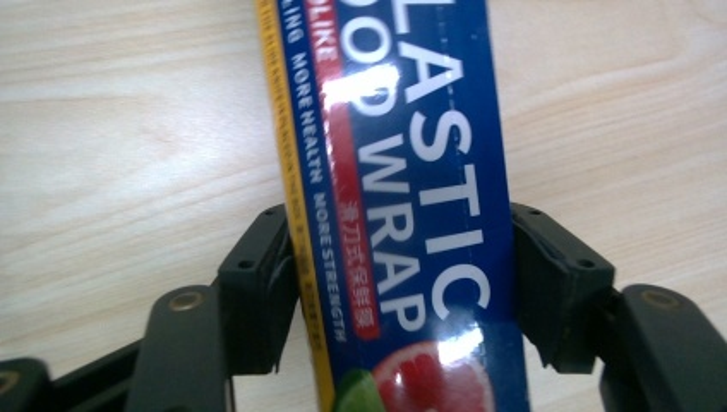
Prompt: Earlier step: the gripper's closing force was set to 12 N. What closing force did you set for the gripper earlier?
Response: 12 N

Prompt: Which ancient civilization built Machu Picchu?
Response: The Inca

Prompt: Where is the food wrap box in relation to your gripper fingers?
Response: The box is between my two black gripper fingers.

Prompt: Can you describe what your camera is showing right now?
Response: A blue box of plastic food wrap sits between two black gripper fingers, above a pale wood-grain surface.

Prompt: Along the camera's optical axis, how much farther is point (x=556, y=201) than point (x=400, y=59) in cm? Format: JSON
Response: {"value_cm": 8}

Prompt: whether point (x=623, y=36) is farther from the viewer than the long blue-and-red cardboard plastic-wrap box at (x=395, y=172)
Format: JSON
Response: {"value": true}

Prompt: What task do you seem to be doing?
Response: Grasping a plastic wrap box

